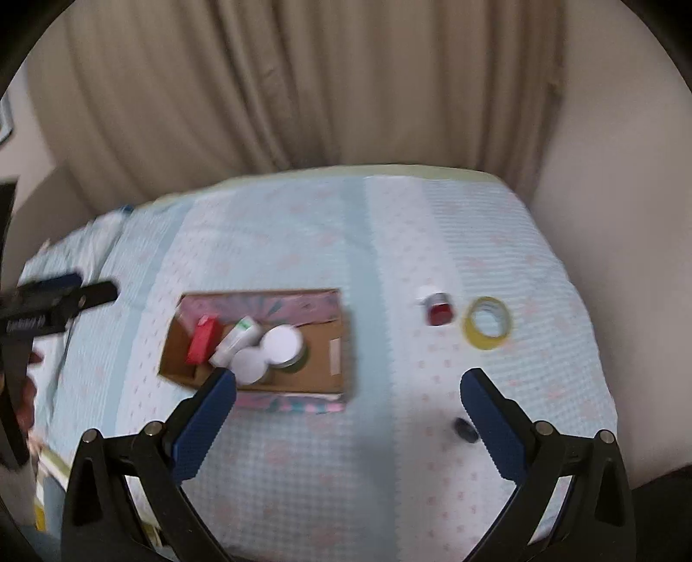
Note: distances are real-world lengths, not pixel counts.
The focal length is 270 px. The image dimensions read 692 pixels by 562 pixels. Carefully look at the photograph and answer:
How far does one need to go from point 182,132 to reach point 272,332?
79.9 cm

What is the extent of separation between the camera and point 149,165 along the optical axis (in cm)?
73.8

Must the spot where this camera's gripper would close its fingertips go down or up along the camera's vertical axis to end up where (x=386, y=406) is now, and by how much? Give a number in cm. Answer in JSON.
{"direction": "down", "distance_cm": 14.0}

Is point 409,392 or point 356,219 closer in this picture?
point 409,392

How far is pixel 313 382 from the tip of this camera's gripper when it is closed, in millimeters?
309

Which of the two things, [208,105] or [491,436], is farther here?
[208,105]

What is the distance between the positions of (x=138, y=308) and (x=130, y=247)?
318 mm

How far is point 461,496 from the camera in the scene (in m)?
0.281

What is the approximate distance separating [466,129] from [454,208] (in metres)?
0.336

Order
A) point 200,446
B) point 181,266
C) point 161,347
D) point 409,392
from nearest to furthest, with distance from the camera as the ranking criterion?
1. point 200,446
2. point 409,392
3. point 161,347
4. point 181,266

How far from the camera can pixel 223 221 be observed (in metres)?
0.675

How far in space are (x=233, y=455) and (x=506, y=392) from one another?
1.531ft

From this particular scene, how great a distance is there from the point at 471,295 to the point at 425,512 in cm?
40.6

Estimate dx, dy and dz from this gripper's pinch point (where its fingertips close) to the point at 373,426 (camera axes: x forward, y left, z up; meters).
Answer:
(0.239, -0.038, -0.167)

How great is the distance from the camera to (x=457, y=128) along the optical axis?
688mm

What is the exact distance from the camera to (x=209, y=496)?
0.965 feet

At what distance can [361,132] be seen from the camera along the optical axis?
28.05 inches

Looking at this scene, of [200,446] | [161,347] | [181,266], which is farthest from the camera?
[181,266]

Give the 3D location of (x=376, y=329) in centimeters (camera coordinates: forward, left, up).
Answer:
(46.7, -5.3, -6.3)

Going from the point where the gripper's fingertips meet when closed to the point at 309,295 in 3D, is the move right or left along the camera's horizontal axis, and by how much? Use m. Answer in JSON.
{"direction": "left", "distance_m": 0.061}

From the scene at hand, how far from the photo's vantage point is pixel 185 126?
0.637 meters

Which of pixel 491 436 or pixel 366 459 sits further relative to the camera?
pixel 366 459

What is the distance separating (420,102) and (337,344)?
28.63 inches

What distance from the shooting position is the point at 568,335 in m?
0.405

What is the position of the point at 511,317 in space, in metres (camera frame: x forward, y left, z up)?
(0.414, -0.298, -0.043)

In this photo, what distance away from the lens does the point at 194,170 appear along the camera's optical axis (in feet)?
2.604

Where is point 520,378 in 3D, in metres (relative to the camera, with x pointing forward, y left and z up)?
(0.378, -0.305, -0.149)
